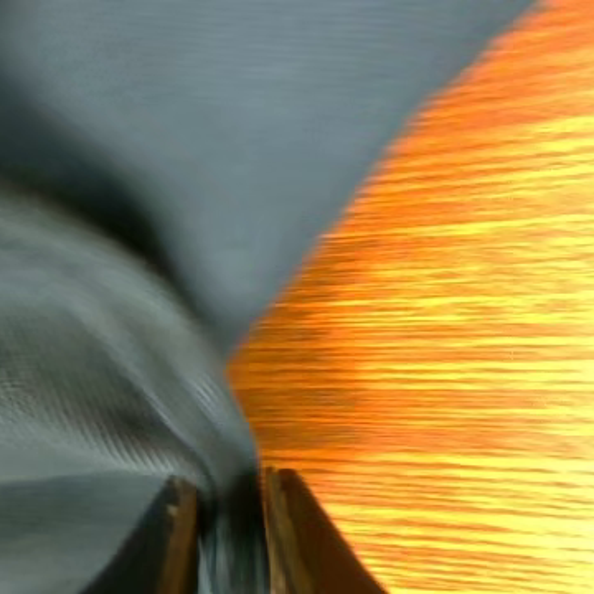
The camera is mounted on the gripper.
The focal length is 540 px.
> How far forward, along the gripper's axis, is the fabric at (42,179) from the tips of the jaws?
Around 5.3 cm forward.
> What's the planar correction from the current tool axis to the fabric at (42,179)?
Move the gripper 4.8 cm to the left and 4.4 cm up.
